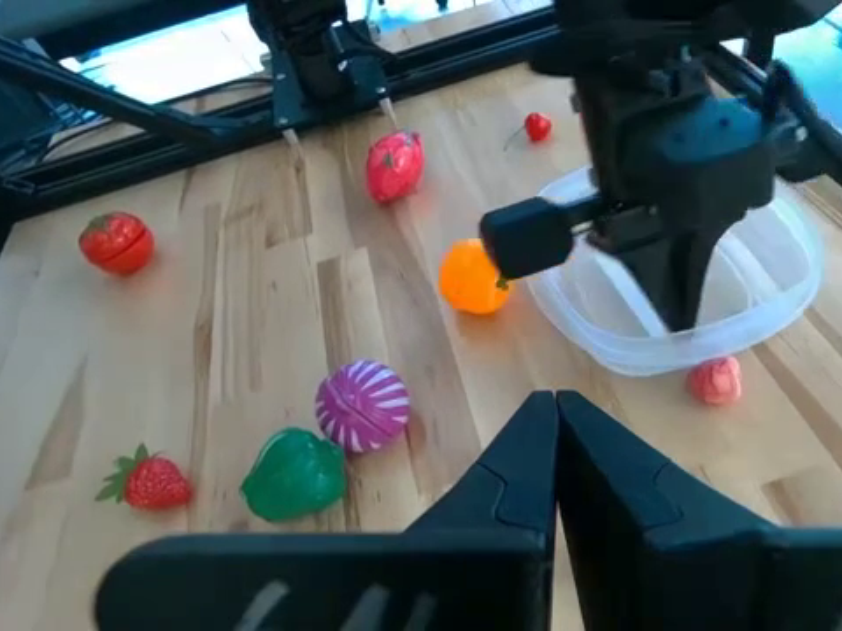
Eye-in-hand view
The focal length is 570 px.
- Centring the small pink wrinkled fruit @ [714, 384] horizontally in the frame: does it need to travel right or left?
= left
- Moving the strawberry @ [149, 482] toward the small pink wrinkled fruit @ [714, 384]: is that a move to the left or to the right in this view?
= right
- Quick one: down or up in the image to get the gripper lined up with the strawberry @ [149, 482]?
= down
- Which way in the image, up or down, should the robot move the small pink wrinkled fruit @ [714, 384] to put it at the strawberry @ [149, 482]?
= down
